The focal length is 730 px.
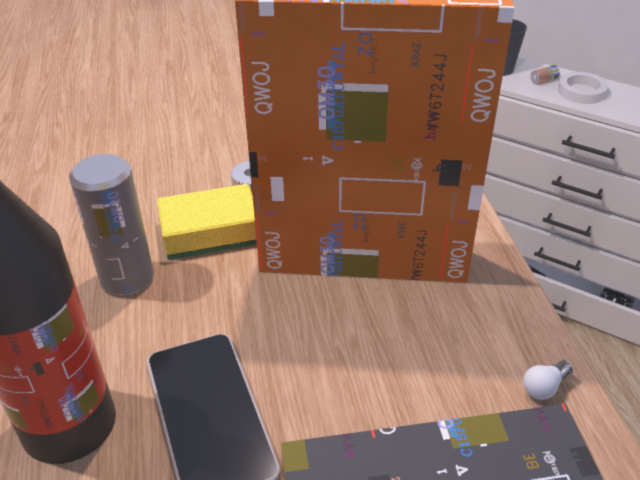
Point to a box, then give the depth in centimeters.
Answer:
(370, 131), 60.6 centimeters

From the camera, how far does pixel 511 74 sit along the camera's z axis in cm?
176.6

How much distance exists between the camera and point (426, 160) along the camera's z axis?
24.41 inches

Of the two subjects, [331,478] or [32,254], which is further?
[331,478]

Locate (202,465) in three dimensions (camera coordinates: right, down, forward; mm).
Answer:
(-90, 172, 554)

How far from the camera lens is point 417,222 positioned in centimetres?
66.6

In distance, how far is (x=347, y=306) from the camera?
2.260 ft

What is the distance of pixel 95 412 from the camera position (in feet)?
1.82

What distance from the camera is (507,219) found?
6.275 ft

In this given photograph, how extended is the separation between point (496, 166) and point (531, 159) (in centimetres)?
9.6

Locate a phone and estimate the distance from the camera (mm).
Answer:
(210,413), 589 mm

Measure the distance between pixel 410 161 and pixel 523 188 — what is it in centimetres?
128.0

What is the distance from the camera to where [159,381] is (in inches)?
24.18

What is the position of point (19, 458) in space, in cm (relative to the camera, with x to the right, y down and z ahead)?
(-23.5, 17.1, 56.9)

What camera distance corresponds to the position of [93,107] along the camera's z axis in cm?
96.8

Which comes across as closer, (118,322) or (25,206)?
(25,206)

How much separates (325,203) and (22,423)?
12.08 inches

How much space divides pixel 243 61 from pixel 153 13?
0.69 metres

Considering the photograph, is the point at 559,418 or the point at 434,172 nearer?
the point at 559,418
